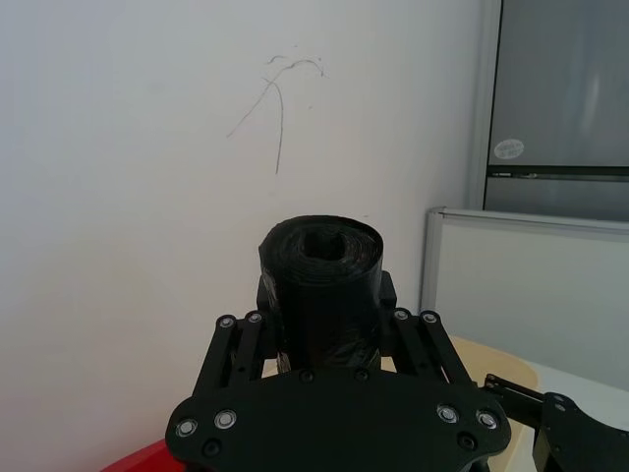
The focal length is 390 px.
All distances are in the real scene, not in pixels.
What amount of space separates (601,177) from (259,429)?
3.702 ft

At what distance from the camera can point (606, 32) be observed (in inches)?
34.25

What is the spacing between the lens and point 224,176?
0.40 m

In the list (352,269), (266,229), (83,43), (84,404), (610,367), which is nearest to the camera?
(352,269)

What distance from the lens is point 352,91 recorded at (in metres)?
0.52

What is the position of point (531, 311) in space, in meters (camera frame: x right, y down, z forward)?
(0.456, 0.154, 0.804)

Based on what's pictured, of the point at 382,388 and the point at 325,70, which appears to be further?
the point at 325,70

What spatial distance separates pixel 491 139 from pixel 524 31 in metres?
0.27

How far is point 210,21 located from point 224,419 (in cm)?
35.6

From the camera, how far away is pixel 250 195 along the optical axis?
16.84 inches

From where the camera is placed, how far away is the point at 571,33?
90.6 centimetres

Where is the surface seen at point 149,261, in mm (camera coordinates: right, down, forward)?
(-151, 22, 355)

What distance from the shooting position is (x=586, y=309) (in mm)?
747

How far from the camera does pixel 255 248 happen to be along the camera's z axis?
452 millimetres

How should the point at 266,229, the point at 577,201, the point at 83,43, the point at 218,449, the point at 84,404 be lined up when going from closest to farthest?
1. the point at 218,449
2. the point at 83,43
3. the point at 84,404
4. the point at 266,229
5. the point at 577,201

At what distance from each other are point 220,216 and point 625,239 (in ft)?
2.35

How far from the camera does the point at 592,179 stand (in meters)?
0.95

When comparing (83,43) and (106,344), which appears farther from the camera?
(106,344)

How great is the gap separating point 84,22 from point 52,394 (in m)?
0.29

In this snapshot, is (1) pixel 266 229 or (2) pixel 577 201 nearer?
(1) pixel 266 229

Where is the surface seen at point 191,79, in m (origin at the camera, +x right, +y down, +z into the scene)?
(-0.111, -0.143, 0.348)

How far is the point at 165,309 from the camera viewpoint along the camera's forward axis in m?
0.38

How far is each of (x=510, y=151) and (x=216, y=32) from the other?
0.93m
